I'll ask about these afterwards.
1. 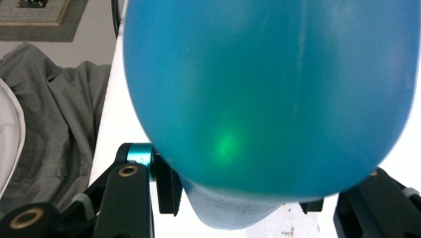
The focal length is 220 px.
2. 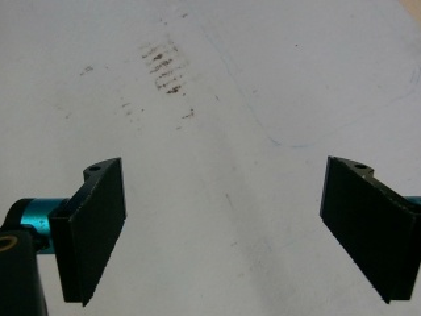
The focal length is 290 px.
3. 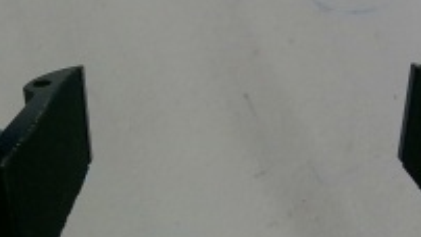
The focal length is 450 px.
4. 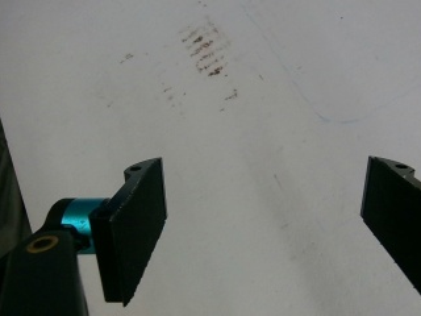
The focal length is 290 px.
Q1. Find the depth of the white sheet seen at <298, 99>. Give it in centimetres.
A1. 27.2 cm.

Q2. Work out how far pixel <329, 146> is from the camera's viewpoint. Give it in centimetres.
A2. 25.4 cm.

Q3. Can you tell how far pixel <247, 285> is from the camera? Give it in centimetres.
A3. 24.0 cm.

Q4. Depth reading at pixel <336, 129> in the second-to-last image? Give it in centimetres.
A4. 25.9 cm.

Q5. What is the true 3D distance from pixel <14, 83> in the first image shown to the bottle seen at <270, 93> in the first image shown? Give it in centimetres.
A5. 41.4 cm.

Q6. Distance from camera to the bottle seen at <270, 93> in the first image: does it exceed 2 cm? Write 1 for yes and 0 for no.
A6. 1

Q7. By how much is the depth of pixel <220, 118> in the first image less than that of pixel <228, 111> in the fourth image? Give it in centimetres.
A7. 23.9 cm.

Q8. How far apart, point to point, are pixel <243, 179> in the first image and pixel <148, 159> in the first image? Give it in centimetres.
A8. 4.5 cm.

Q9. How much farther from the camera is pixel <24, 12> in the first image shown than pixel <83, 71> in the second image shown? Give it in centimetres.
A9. 105.5 cm.

